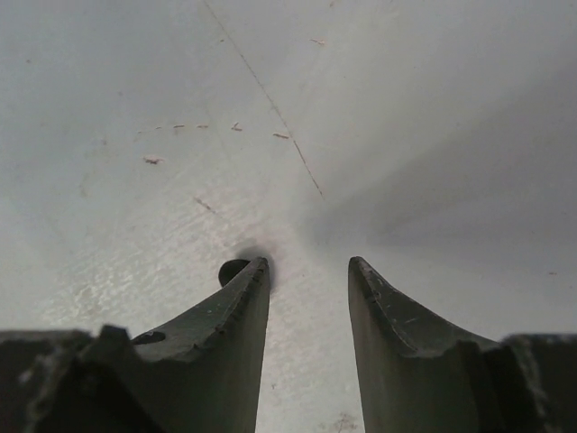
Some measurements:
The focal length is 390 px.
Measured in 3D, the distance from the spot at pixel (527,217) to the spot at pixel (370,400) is 9.1 centimetres.
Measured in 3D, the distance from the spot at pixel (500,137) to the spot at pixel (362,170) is 5.0 centimetres.
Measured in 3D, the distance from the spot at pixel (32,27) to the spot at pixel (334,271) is 17.1 centimetres.
